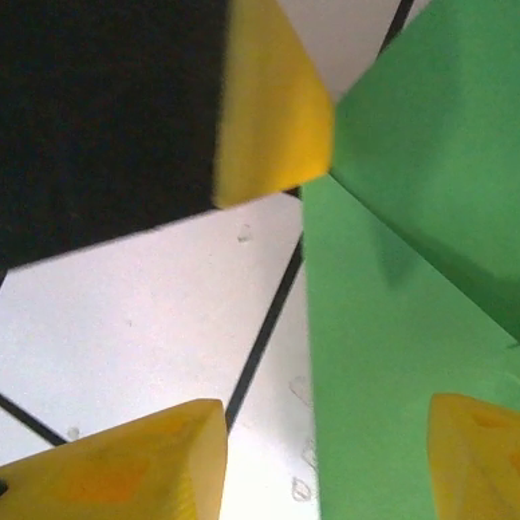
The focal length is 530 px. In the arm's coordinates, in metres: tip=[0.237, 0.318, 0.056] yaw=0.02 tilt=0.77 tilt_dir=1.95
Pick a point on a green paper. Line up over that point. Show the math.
Green paper: pixel (392, 345)
Spot straight below the gripper: (382, 406)
Gap right in the image ≈ 0.003 m
Gap up in the image ≈ 0.016 m
Image right, in the arm's axes = (cos(yaw), sin(yaw)) = (cos(0.02), sin(0.02)) = (1.000, 0.020)
Image up, in the arm's axes = (-sin(yaw), cos(yaw)) = (-0.020, 1.000)
Move = gap right * image right + gap up * image up = 0.003 * (1.000, 0.020) + 0.016 * (-0.020, 1.000) = (0.003, 0.016) m
Target = tip + move = (0.237, 0.318) + (0.003, 0.016) = (0.240, 0.334) m
Length of the move = sqrt(0.003^2 + 0.016^2) = 0.016 m
Lined up before the move (within 0.02 m)? 0.016 < 0.02, so yes
